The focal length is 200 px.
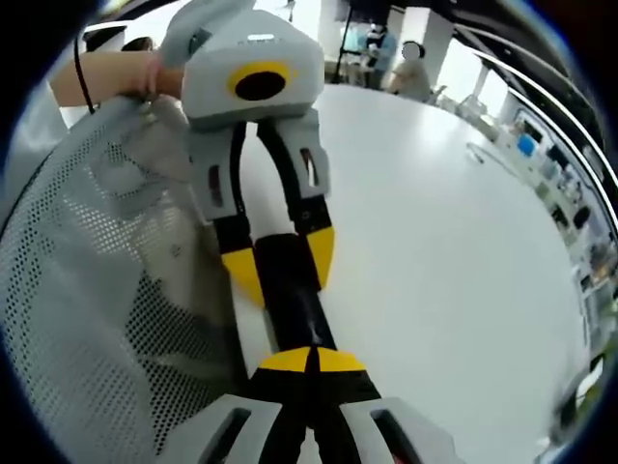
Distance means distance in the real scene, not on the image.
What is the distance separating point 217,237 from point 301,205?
58 millimetres

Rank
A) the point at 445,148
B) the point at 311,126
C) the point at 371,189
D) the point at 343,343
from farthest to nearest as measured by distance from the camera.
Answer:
the point at 445,148
the point at 371,189
the point at 343,343
the point at 311,126

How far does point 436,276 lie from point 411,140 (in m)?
0.313

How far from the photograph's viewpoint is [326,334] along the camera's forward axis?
0.129 metres

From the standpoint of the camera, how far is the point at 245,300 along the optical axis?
0.148 meters

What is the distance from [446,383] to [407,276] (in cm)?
11.0

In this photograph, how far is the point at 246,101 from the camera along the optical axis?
78 mm

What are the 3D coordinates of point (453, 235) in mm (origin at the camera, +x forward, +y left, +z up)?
(210, -178, 16)

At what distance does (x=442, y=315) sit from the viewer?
0.155 meters

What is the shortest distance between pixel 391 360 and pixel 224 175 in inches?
6.92

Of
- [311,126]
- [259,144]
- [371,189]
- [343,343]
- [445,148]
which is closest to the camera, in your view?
[311,126]

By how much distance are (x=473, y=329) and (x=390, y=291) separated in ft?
0.359

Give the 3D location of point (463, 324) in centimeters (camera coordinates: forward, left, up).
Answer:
(15.0, -15.1, -7.5)

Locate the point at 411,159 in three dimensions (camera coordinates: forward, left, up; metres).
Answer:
(0.293, -0.172, 0.150)

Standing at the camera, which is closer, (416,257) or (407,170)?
(416,257)

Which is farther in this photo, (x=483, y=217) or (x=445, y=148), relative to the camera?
(x=445, y=148)

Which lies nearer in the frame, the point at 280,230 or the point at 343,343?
the point at 343,343

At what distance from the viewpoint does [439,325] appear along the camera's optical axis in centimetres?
14.9

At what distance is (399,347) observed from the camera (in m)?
0.138

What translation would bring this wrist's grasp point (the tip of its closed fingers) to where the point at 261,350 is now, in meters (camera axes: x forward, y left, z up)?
(0.002, 0.046, -0.017)

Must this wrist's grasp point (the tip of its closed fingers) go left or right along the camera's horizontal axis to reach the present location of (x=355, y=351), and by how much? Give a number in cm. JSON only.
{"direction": "right", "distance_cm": 2.2}

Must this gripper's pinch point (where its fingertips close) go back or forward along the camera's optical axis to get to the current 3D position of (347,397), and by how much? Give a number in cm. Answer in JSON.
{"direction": "back", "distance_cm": 7.1}

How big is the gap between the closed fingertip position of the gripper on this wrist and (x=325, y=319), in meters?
0.011

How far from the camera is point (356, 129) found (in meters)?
0.329

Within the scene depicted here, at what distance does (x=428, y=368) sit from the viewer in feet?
0.421

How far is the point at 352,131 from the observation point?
1.042 ft

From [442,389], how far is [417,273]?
115 mm
